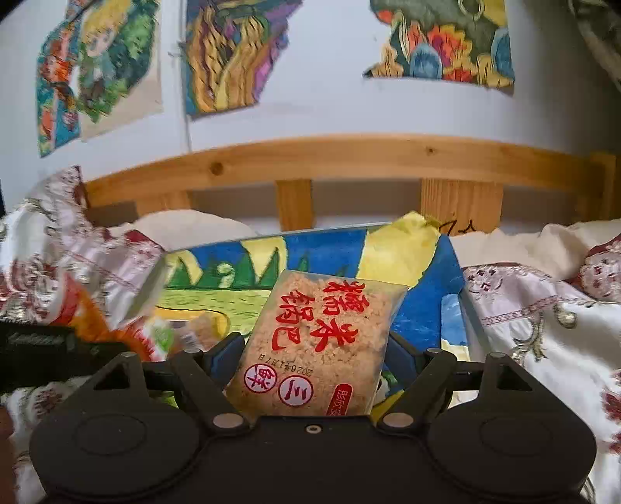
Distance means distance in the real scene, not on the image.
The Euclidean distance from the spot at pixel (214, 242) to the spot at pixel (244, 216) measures 6 centimeters.
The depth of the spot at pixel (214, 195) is 40 centimeters.
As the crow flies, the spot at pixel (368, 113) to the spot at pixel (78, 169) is 53 centimeters.
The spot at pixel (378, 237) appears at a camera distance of 33 centimeters.
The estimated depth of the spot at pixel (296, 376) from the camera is 12 centimeters.
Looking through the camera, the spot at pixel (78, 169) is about 40 centimeters away.
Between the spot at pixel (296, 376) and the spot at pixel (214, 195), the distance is 35 centimeters.
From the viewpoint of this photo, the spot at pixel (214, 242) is 37 centimeters away.
